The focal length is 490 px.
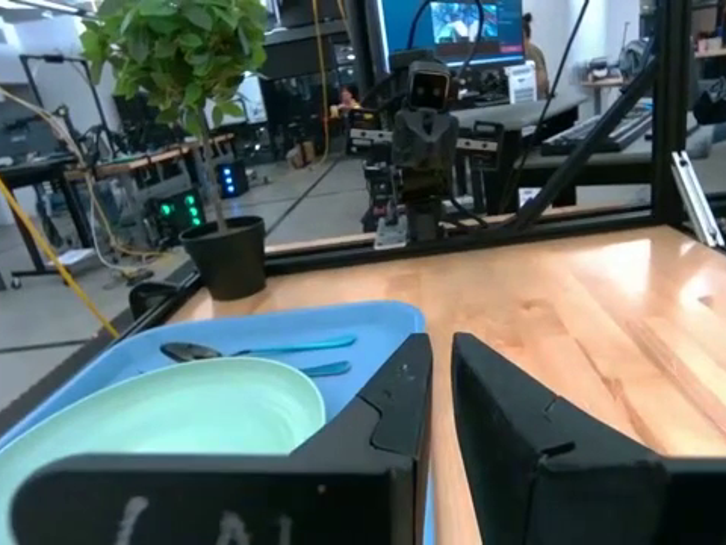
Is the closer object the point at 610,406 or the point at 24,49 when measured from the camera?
the point at 610,406

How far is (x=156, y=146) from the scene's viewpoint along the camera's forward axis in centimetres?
498.7

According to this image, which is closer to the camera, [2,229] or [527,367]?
[527,367]

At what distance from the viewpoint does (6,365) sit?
9.622ft

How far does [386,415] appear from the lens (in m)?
0.068

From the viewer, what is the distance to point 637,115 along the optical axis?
79.0cm

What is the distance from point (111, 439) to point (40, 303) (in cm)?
421.5

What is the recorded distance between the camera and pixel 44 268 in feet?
14.822

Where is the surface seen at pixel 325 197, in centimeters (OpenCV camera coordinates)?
(-34.8, -71.7, 474.7)

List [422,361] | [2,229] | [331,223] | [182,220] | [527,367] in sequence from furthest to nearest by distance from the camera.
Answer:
[2,229]
[182,220]
[331,223]
[527,367]
[422,361]

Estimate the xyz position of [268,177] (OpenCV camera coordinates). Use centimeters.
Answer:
(-111.8, -112.6, 593.9)

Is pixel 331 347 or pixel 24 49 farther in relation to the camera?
pixel 24 49

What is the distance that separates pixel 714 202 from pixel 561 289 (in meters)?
0.343

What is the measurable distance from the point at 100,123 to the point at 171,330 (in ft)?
15.704

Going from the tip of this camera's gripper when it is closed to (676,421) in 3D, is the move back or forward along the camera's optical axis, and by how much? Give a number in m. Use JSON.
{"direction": "forward", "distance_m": 0.214}

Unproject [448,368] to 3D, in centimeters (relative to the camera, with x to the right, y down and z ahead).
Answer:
(7.8, 8.7, 44.1)

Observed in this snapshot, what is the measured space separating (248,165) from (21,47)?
230.6cm

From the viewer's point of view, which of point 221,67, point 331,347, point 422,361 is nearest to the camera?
point 422,361

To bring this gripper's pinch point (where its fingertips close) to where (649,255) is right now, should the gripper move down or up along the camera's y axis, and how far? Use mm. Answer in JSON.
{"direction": "up", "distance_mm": 42}

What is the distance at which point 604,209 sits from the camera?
2.453 feet

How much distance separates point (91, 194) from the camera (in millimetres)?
4097

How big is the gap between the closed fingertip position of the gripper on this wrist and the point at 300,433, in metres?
0.287

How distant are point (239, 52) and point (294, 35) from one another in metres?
5.651

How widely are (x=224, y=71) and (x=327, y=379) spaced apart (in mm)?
407

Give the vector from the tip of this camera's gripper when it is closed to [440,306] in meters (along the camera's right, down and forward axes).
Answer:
(0.074, 0.019, 0.458)

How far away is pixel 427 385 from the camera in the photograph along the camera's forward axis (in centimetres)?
8.0

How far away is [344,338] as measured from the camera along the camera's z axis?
529 mm
